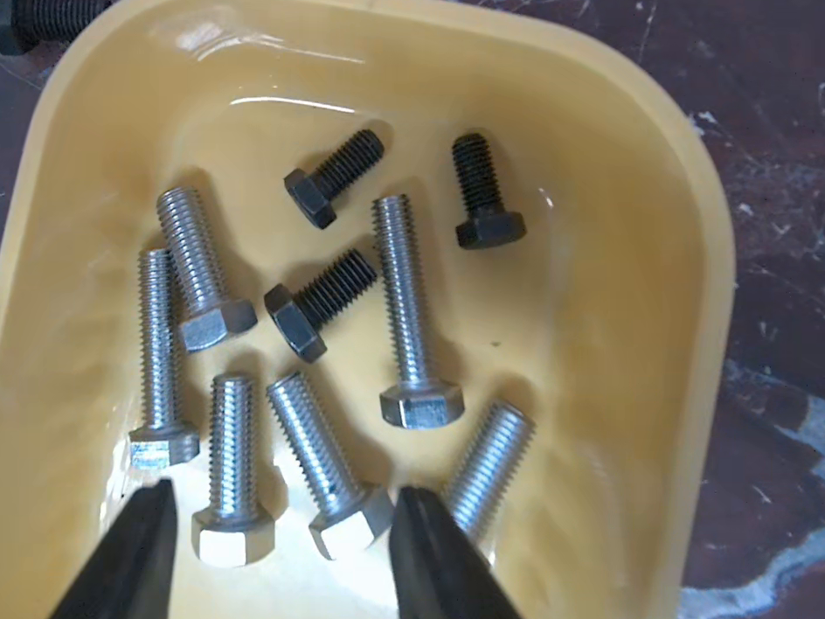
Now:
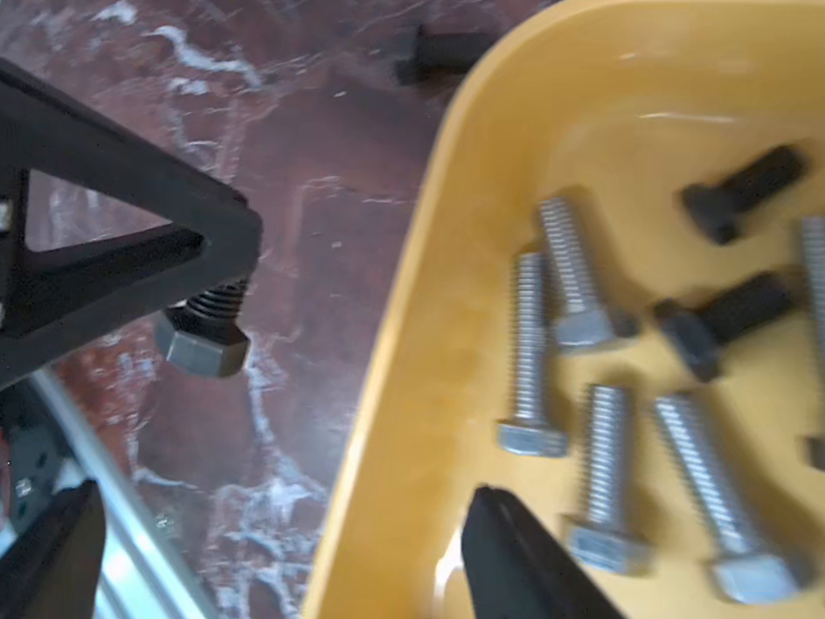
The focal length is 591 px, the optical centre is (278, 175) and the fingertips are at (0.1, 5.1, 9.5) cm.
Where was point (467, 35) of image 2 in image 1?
out of view
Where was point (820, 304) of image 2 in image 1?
[391, 278]
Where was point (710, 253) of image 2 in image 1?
[309, 233]
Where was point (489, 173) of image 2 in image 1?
[98, 162]
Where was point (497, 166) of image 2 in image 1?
[108, 153]
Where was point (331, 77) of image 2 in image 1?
out of view
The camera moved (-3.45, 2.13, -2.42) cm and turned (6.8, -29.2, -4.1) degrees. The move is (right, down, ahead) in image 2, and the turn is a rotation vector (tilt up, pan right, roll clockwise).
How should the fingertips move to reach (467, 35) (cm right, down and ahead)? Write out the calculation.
Same point in image 1: out of view, so can't triangulate
Estimated depth: about 24.6 cm
Right of the camera: about 7.9 cm
Down from the camera: about -5.4 cm
Offset = (right, down, depth) - fingertips = (7.9, -5.4, 24.6) - (0.1, 5.1, 9.5) = (7.8, -10.5, 15.1) cm
Between the fingers? no
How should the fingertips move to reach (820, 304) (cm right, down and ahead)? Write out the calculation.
Same point in image 1: (391, 278)
Lens distortion: small
Without the rotation = (391, 278) rotated by (-6.8, 29.2, 4.1) degrees = (772, 418)
Parallax in y = 418 - 304 = 114 px
Pixels from centre = 418 - 175 = 243 px
Depth = (focal length * move down - pixels from centre * move ahead) / parallax = (591 * 2.13 - 243 * (-2.42)) / 114 = (1258.83 - (-588.06)) / 114 = 1846.89 / 114 = 16.2 cm
Right of the camera: about 14.9 cm
Down from the camera: about 3.3 cm
Offset = (right, down, depth) - fingertips = (14.9, 3.3, 16.2) - (0.1, 5.1, 9.5) = (14.8, -1.8, 6.7) cm
Between the fingers? no
